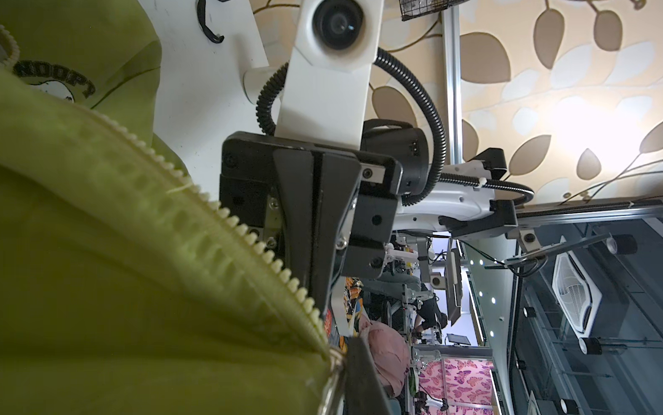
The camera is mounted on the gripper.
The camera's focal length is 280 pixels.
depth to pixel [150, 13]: 0.349 m
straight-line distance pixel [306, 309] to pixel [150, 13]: 0.436 m
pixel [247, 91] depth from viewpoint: 0.542 m
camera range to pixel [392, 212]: 0.177 m
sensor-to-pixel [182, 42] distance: 0.396 m
